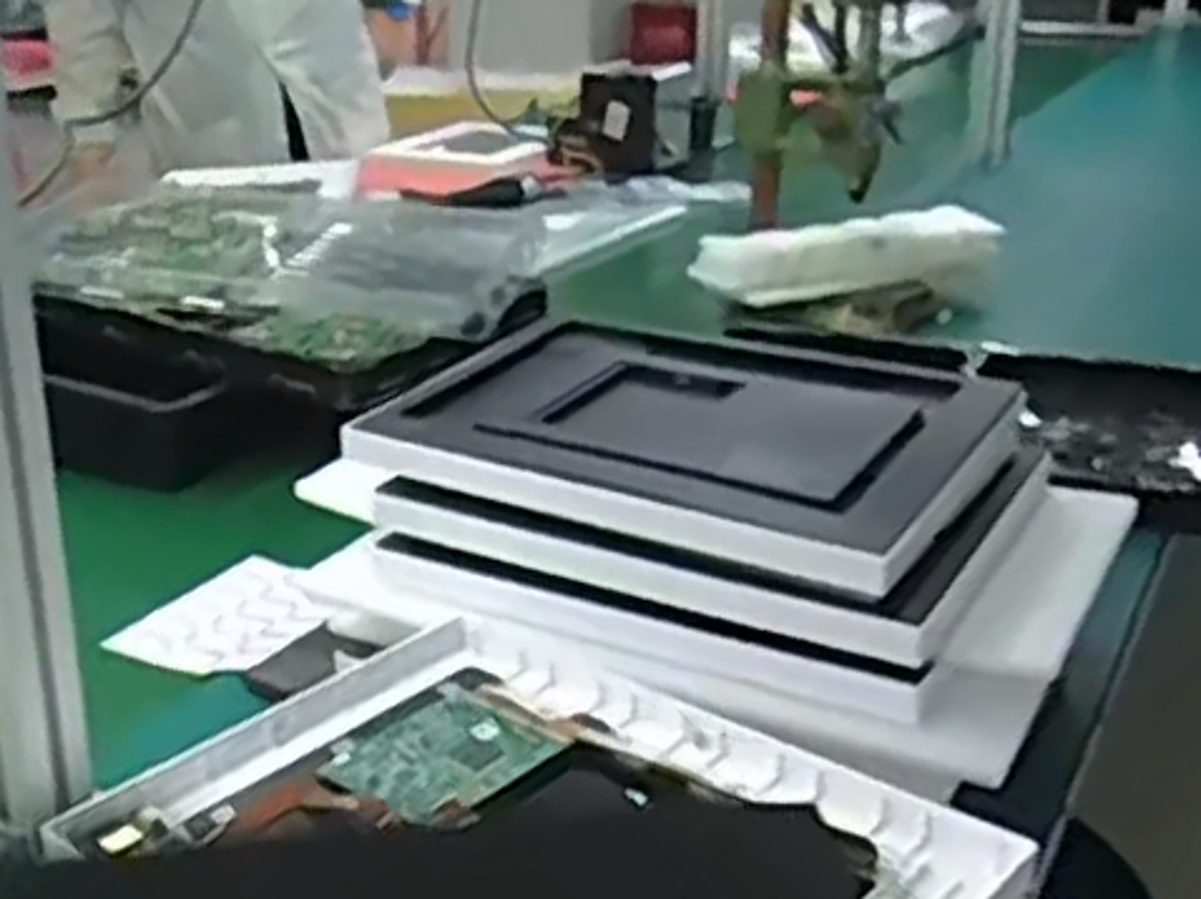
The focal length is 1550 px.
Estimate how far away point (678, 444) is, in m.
0.877
